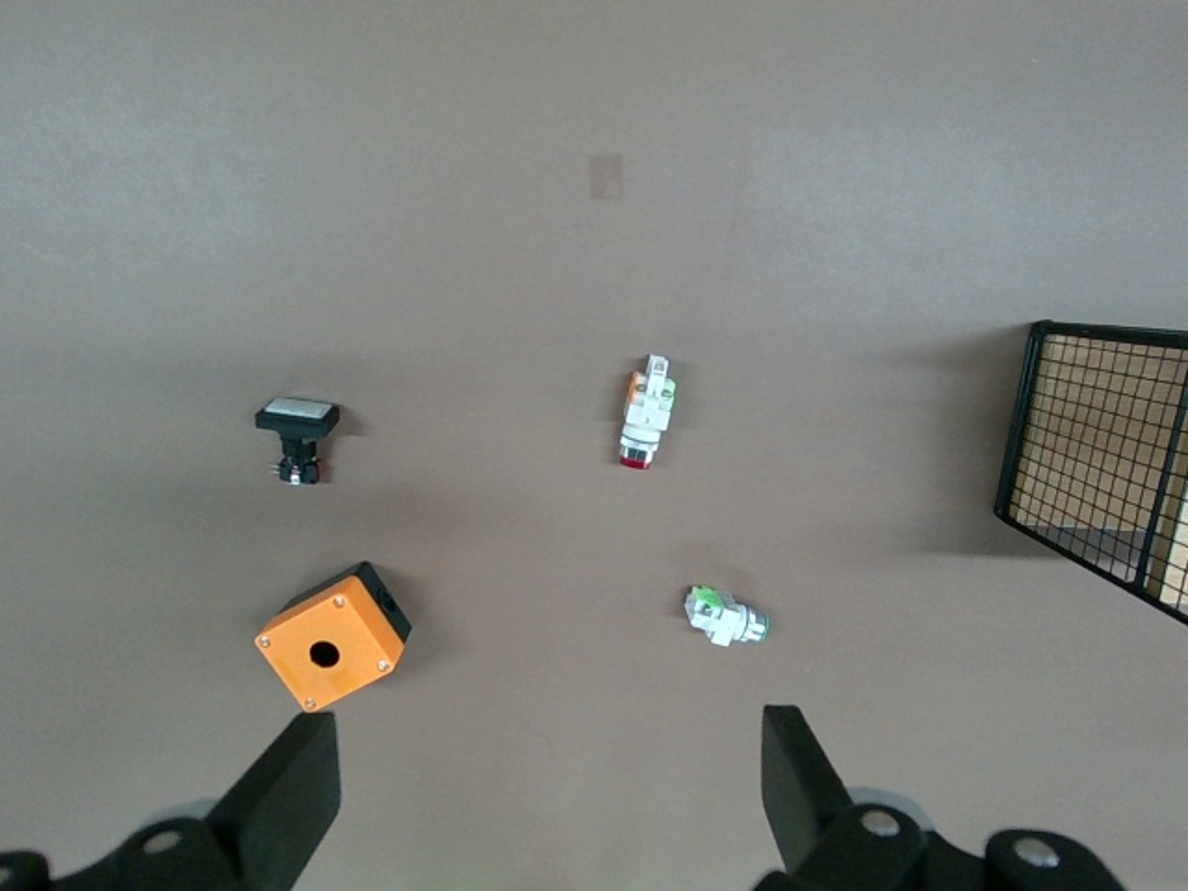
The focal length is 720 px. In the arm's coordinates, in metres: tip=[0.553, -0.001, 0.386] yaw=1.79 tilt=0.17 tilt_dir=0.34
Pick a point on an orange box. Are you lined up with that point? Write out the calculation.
Orange box: pixel (336, 639)
Spot straight below the gripper: (574, 406)
Offset right in the image ≈ -0.175 m
Offset up in the image ≈ -0.153 m
Image right, in the arm's axes = (cos(yaw), sin(yaw)) = (cos(1.79), sin(1.79)) = (-0.217, 0.976)
Image up, in the arm's axes = (-sin(yaw), cos(yaw)) = (-0.976, -0.217)
Move = offset right · image right + offset up · image up = -0.175 · (-0.217, 0.976) + (-0.153) · (-0.976, -0.217) = (0.187, -0.138) m
Target = tip + move = (0.553, -0.001) + (0.187, -0.138) = (0.740, -0.139) m
Length of the move = √(0.187² + (-0.138)²) = 0.232 m
Lined up (within 0.02 m)? 0.232 ≥ 0.02, so no
